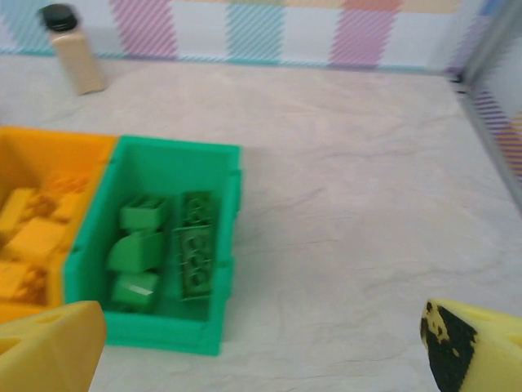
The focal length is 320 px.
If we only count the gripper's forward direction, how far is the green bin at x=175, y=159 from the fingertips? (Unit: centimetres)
Approximately 23.1 cm.

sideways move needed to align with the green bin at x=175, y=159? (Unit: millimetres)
My estimate is 83 mm left.

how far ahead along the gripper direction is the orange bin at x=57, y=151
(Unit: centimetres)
23.7 cm from the fingertips.

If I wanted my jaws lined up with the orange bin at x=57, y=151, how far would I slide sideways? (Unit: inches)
It's 8.0 in left.

